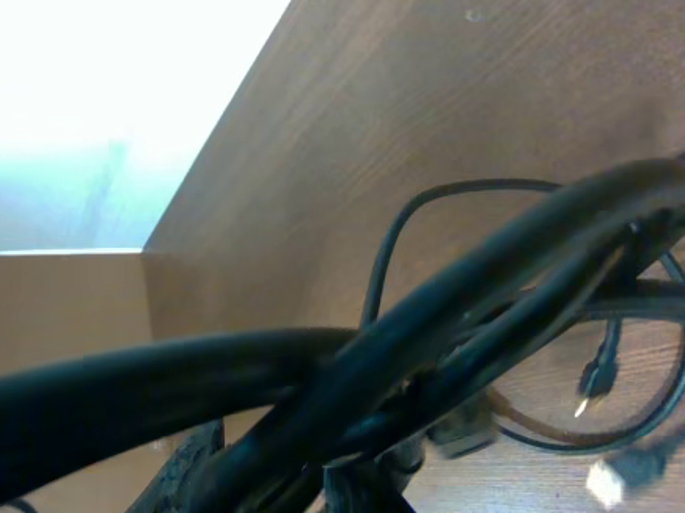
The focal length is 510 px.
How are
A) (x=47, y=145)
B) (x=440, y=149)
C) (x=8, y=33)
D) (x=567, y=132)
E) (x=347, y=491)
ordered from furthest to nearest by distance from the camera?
(x=47, y=145), (x=8, y=33), (x=440, y=149), (x=567, y=132), (x=347, y=491)

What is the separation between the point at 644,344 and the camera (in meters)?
0.282

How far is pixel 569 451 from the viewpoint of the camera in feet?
1.032

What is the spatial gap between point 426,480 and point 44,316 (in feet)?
2.754

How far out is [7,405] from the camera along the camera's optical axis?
5.2 cm

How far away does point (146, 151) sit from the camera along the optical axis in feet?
2.481

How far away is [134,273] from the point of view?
42.19 inches

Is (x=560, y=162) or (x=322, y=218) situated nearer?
(x=560, y=162)

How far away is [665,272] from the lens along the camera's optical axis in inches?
10.80

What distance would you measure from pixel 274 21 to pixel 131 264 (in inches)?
27.01

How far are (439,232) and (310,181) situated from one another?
0.187 meters

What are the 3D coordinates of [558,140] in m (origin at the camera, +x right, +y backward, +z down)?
(0.125, -0.317, -0.068)

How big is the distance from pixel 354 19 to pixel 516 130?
0.213 meters

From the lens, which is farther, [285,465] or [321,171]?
[321,171]

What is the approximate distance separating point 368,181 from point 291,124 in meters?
0.153

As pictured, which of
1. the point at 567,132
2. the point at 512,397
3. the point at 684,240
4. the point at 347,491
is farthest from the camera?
the point at 512,397

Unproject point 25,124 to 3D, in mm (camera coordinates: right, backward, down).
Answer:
(-416, -625, -174)

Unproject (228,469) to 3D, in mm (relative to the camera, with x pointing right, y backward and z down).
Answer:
(-17, -72, 31)

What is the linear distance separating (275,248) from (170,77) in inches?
10.12

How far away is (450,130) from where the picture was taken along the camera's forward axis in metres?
0.383

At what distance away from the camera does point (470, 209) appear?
0.370m

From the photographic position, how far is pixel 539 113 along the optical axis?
0.327 meters

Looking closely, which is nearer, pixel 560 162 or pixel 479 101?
pixel 560 162
